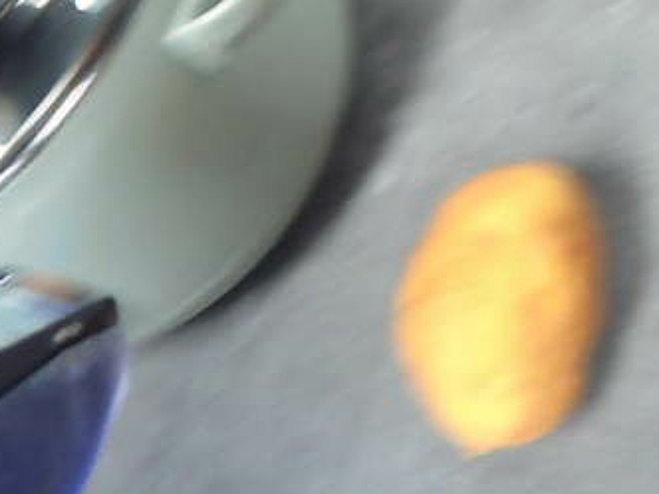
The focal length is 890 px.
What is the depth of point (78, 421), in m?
0.11
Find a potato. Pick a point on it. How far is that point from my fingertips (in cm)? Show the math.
Where the fingertips would meet: pixel (429, 320), depth ≈ 13.4 cm
Potato: pixel (505, 300), depth ≈ 27.3 cm
Forward = object depth - fingertip depth = 27.3 - 13.4 = 13.9 cm
Right of the fingertips ≈ 2.3 cm
Down from the fingertips ≈ 2.1 cm
Distance = sqrt(forward^2 + right^2 + down^2) = sqrt(13.9^2 + 2.3^2 + 2.1^2) = 14.2 cm
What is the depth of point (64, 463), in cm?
10.6
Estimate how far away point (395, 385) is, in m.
0.34
